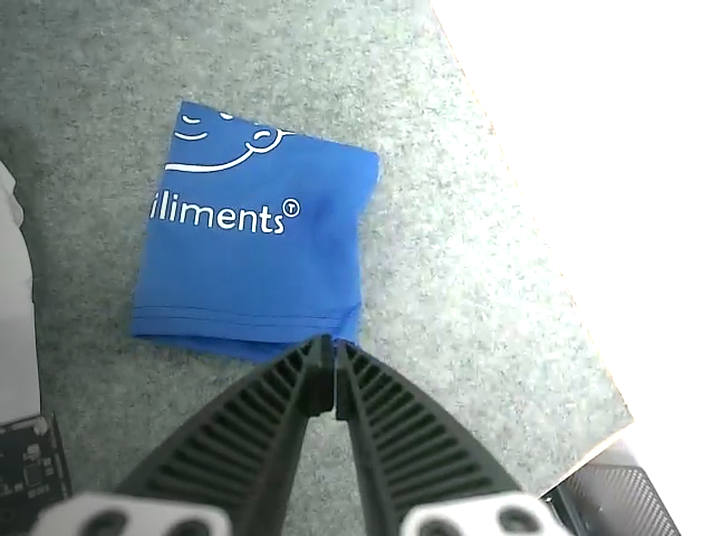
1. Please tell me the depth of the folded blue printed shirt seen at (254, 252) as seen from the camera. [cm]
31.4 cm.
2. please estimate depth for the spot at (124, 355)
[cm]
30.3 cm.
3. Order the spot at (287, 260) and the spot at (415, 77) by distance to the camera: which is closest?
The spot at (287, 260).
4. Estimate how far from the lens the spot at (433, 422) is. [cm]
10.0 cm.
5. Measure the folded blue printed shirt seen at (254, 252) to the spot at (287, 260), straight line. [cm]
2.1 cm.
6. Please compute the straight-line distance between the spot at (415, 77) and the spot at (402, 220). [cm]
13.8 cm.
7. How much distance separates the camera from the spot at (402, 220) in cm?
39.3 cm.
